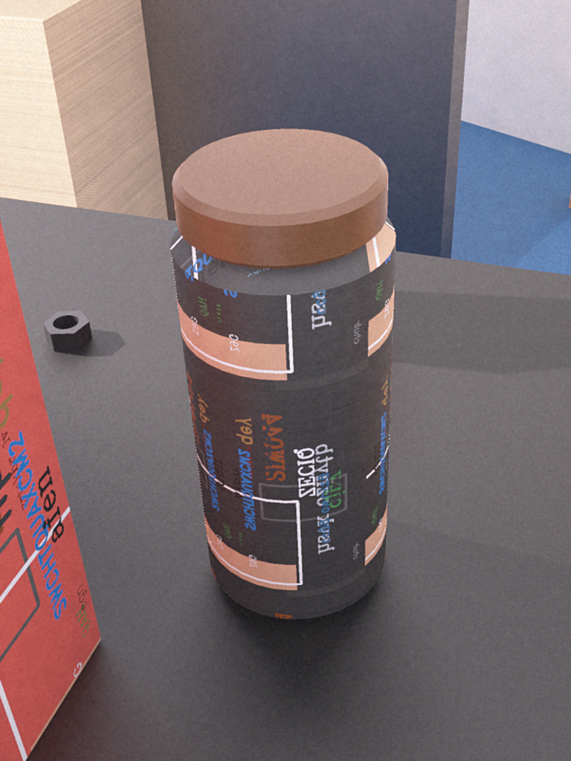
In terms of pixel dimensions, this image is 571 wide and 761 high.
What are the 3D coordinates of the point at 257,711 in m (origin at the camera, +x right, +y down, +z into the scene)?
(-0.008, 0.101, 0.294)

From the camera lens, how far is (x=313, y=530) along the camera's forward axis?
0.953ft

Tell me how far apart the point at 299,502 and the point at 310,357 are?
5.1 cm

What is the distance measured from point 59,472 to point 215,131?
1793 mm

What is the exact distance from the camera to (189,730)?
29.0cm

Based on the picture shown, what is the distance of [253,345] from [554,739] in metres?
0.147

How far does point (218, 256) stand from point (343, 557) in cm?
11.1

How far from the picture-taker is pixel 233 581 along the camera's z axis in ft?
1.033

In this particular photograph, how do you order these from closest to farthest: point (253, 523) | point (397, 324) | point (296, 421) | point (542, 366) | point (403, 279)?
point (296, 421), point (253, 523), point (542, 366), point (397, 324), point (403, 279)

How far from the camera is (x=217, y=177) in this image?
25.0cm

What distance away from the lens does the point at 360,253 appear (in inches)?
9.76

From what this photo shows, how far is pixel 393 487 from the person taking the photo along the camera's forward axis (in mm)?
370

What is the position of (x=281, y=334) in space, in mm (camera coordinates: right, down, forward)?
(-1, -12, 247)

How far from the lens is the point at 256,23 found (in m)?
1.816

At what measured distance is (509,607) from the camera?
322mm

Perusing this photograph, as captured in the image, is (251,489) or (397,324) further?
(397,324)

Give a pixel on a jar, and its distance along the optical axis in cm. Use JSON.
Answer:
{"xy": [288, 363], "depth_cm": 25.3}

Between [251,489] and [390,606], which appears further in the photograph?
[390,606]
